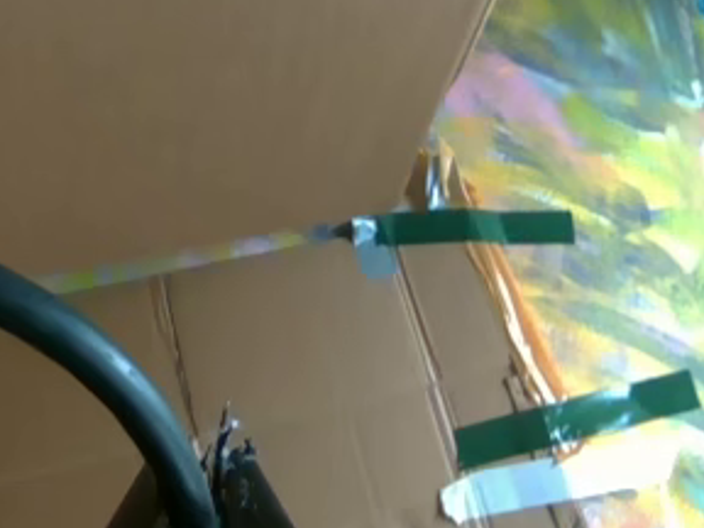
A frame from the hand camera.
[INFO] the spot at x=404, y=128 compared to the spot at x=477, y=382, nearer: the spot at x=404, y=128
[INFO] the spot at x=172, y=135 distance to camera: 70.0cm
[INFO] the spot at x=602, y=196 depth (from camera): 115.5cm
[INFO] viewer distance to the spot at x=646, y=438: 105.0cm
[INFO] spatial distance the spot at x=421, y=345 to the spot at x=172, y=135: 47.6cm
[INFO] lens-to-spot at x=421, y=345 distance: 104.4cm
